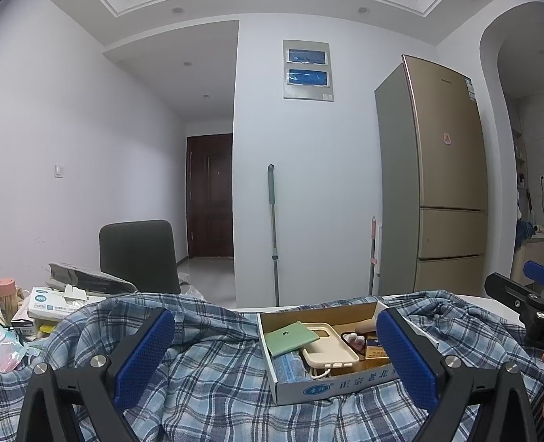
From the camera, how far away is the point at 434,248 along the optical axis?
98.7 cm

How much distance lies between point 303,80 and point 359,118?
1.469 ft

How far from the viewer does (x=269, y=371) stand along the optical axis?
0.809ft

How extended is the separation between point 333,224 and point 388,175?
464 millimetres

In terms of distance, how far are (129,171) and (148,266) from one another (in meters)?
1.815

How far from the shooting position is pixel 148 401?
187 mm

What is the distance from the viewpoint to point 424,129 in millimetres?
948

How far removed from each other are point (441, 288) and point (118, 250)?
5.049 feet

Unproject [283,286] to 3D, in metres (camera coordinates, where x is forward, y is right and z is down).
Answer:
(1.487, 0.070, 0.407)

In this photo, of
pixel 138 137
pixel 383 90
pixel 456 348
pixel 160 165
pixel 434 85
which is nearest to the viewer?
pixel 456 348

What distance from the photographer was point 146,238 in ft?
3.111

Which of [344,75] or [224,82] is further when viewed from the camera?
[224,82]

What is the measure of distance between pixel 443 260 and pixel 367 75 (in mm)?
1320

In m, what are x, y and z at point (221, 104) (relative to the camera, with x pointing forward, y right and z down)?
(3.366, -0.763, -1.783)

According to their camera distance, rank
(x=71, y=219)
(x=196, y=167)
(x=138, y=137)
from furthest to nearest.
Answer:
(x=196, y=167) → (x=138, y=137) → (x=71, y=219)

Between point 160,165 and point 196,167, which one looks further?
point 196,167

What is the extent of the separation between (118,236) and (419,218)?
1360 millimetres

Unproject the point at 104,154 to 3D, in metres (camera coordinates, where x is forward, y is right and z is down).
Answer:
(1.783, -1.529, -0.640)

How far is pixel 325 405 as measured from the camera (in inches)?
8.46

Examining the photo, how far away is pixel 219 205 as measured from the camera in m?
4.133

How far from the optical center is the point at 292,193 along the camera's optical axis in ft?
4.826

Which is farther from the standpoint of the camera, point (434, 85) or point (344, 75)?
point (344, 75)

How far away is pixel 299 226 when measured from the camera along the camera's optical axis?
4.851ft
